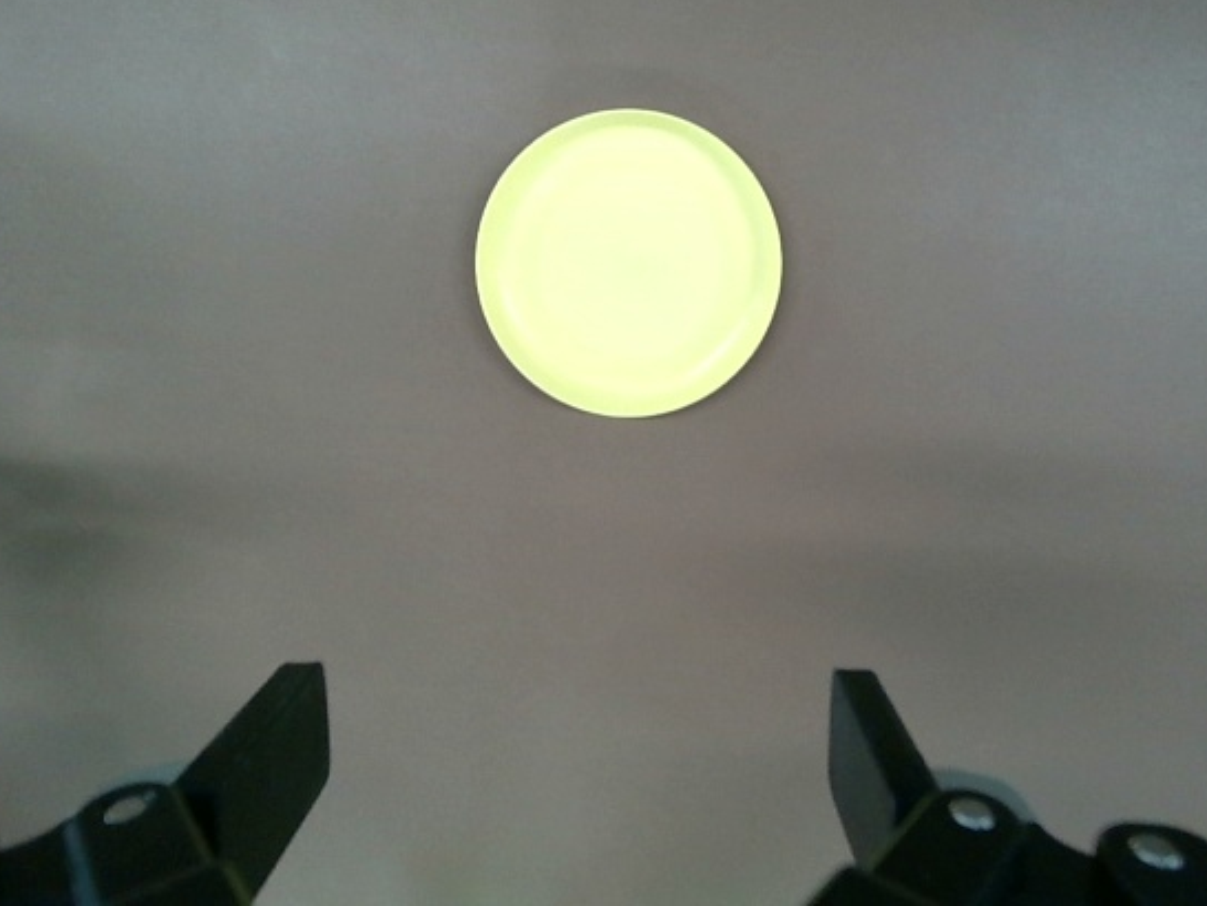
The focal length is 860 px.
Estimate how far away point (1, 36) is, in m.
0.51
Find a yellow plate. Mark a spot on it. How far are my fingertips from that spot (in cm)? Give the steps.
Where the fingertips would meet: pixel (588, 690), depth ≈ 16.4 cm
Yellow plate: pixel (628, 264), depth ≈ 52.8 cm
Ahead = object depth − fingertip depth = 52.8 − 16.4 = 36.4 cm
Right of the fingertips ≈ 0.1 cm
Down from the fingertips ≈ -13.1 cm
Straight-line distance = √(ahead² + right² + down²) = √(36.4² + 0.1² + (-13.1)²) = 38.7 cm
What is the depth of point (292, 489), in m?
0.56
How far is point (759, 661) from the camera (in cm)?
57.9
